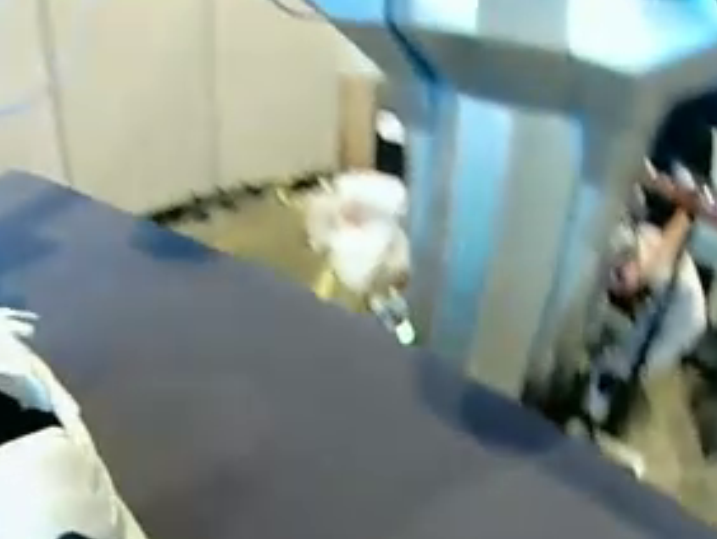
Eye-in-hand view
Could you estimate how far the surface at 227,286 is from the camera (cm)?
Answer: About 56.9 cm
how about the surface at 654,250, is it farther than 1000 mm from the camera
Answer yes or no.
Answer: Yes
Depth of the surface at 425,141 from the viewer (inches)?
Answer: About 31.9 in
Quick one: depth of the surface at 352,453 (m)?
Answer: About 0.368 m
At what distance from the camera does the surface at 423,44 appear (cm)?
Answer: About 61.1 cm
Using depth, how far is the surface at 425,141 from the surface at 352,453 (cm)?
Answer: About 56.2 cm
